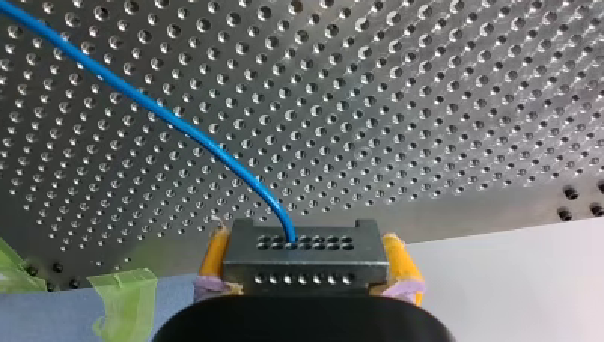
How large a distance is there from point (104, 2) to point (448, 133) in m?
0.26

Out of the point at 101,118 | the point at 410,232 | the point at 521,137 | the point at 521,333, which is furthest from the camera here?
the point at 521,333

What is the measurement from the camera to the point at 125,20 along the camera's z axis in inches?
11.47

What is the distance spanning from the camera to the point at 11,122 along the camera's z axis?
0.34 m

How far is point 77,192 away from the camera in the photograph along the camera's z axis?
394 millimetres

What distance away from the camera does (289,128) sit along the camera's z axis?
353 millimetres

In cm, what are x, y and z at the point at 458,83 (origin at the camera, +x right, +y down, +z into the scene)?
(11.3, -6.3, 32.9)

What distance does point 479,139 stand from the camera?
36.5 cm

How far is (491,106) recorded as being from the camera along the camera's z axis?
34.4cm

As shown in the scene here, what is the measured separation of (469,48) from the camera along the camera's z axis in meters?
0.31

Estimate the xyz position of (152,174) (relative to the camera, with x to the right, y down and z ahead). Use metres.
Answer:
(-0.125, 0.003, 0.381)

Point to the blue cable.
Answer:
(169, 116)

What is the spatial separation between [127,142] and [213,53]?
0.356ft

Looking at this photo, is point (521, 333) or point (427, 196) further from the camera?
point (521, 333)

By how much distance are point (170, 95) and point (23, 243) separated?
0.24 meters

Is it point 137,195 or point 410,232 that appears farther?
point 410,232

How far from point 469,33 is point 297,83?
0.12 meters

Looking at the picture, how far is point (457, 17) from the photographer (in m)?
0.30

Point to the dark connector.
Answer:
(303,276)
